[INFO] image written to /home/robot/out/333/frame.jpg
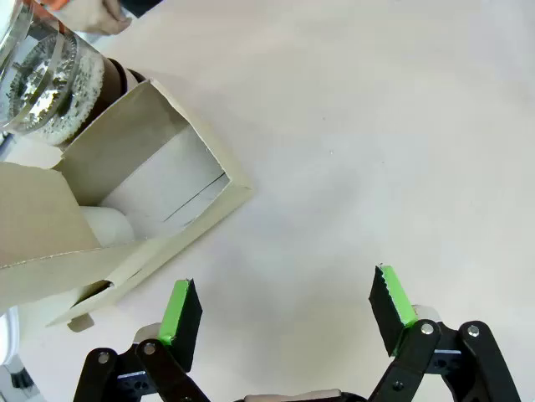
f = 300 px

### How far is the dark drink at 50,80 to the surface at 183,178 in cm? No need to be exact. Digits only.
14

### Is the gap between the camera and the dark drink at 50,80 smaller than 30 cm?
Yes.

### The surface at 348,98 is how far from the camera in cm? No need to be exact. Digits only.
24

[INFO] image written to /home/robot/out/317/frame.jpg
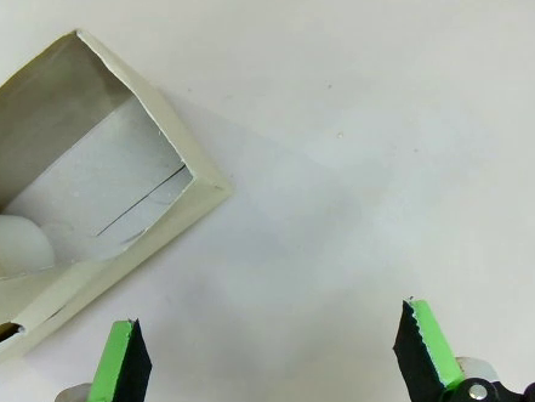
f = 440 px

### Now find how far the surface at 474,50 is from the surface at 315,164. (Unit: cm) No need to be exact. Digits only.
12

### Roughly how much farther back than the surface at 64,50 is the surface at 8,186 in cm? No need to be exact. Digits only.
6

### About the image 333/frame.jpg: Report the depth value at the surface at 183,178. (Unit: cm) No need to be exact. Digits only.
25

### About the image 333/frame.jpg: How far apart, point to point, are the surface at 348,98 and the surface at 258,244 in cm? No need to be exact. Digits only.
14

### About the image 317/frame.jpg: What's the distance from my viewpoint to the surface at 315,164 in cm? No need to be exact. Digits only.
24

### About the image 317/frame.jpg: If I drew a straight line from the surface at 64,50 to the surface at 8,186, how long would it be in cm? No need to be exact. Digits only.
11

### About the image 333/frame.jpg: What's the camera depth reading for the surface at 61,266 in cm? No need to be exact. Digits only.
12

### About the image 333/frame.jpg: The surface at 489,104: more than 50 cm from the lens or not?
No.

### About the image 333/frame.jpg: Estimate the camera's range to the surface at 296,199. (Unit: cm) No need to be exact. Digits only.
24

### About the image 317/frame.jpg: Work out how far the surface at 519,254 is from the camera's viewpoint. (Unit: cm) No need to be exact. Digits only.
22

